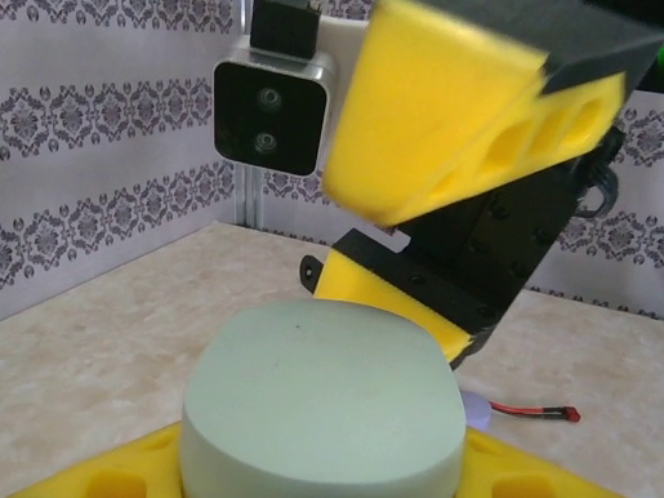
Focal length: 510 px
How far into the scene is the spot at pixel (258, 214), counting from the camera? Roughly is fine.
94cm
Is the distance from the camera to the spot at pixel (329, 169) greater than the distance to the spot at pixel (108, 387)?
no
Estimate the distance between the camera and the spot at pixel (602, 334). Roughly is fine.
59cm
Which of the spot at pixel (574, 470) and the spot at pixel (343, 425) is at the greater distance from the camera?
the spot at pixel (574, 470)
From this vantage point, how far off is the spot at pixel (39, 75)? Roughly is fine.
53cm
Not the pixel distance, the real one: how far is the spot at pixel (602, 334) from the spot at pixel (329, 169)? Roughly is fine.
60cm
